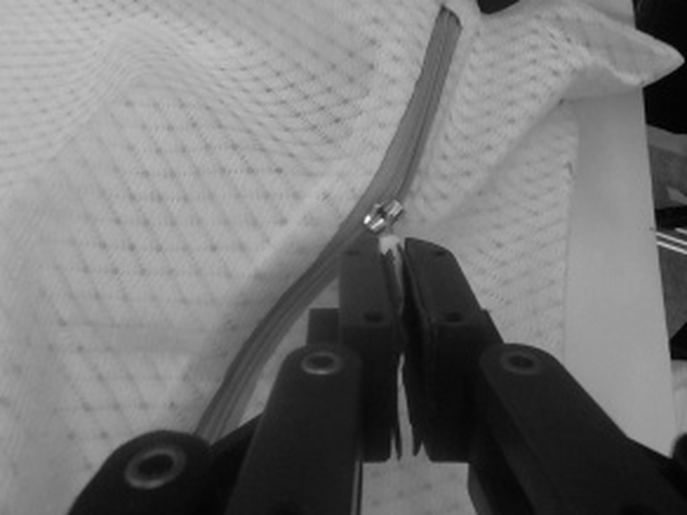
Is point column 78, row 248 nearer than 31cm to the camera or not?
yes
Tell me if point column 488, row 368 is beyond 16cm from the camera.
no
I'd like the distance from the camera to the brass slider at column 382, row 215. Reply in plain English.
12.7cm, roughly.
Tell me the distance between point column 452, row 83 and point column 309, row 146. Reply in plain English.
Around 5.2cm.
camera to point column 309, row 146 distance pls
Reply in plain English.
14.9cm, roughly.
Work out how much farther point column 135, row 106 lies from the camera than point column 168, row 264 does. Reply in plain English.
It's 3.7cm deeper.
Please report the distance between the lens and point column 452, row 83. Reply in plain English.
Roughly 16.2cm.
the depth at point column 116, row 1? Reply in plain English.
20.6cm from the camera.
